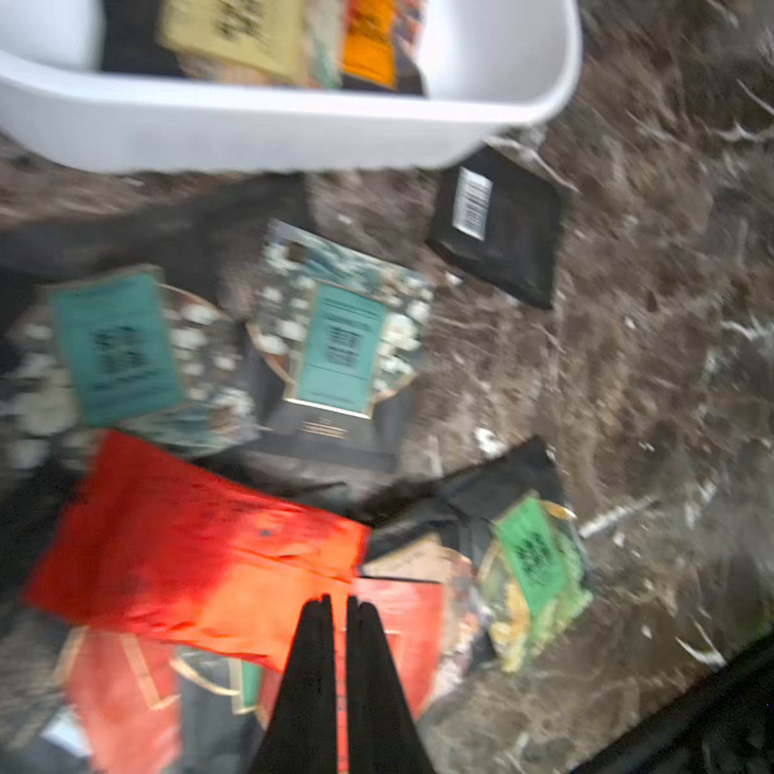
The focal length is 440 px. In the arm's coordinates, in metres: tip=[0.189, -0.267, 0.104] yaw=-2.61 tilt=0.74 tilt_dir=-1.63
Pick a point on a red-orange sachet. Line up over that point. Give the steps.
Red-orange sachet: pixel (201, 542)
Where the gripper would land: (267, 550)
Offset right in the picture ≈ -0.023 m
Offset up in the picture ≈ 0.005 m
Picture right, in the arm's axes = (cos(yaw), sin(yaw)) = (cos(-2.61), sin(-2.61)) = (-0.862, -0.507)
Picture up, in the arm's axes = (-sin(yaw), cos(yaw)) = (0.507, -0.862)
Move = offset right · picture right + offset up · picture up = -0.023 · (-0.862, -0.507) + 0.005 · (0.507, -0.862) = (0.022, 0.007) m
Goal = tip + move = (0.189, -0.267) + (0.022, 0.007) = (0.211, -0.260) m
Length of the move = √(0.022² + 0.007²) = 0.023 m
Lined up before moving (within 0.02 m)? 0.023 ≥ 0.02, so no
